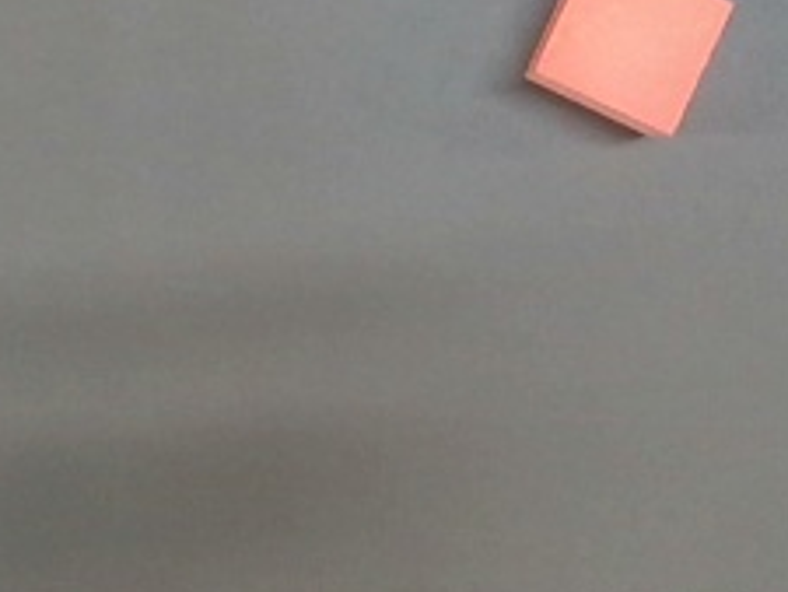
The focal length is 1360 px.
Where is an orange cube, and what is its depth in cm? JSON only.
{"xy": [632, 40], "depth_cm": 55.1}
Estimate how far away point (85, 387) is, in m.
0.622
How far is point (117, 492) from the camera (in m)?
0.623
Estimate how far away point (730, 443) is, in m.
0.610
